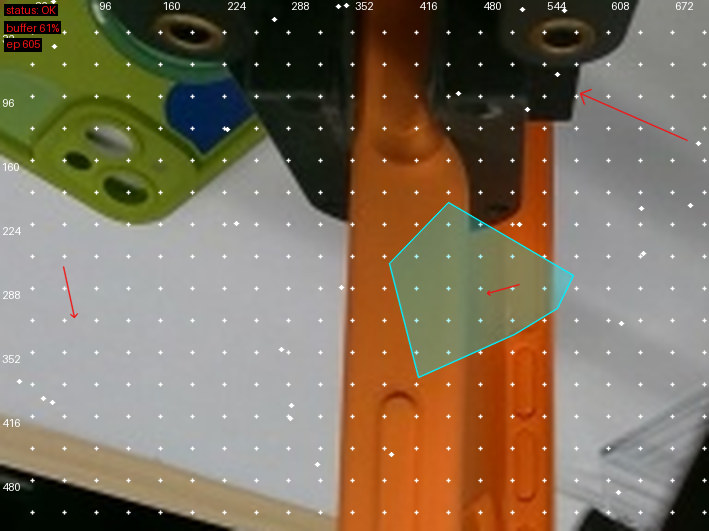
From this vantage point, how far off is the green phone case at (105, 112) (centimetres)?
22.3

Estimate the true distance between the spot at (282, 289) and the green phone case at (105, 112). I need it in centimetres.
9.3

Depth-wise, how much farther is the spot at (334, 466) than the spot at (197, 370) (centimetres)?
5.2

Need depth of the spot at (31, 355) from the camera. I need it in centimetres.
33.7

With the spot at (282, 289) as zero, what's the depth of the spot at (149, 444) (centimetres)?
9.4

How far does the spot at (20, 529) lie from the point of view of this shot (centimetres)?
137.3

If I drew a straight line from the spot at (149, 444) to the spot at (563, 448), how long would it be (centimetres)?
18.6

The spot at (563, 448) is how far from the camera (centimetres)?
35.8

